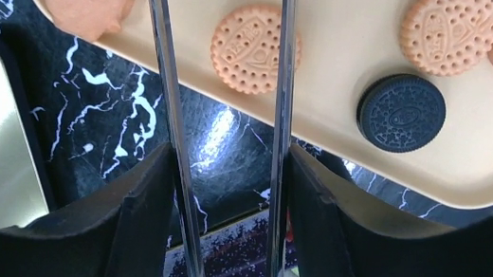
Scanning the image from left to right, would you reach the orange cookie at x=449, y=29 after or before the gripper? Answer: after
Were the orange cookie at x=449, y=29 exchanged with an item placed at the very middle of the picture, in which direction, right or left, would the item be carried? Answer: right
